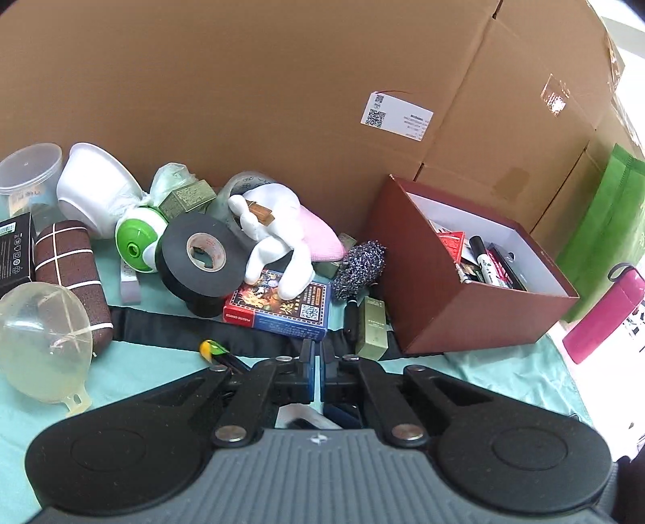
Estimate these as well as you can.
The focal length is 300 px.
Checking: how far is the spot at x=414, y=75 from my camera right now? 250 millimeters
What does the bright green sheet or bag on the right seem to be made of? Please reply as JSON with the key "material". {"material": "plastic"}
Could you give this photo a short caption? Robot gripper facing assorted clutter
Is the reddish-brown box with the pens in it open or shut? Open
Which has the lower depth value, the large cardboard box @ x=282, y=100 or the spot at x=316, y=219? the large cardboard box @ x=282, y=100
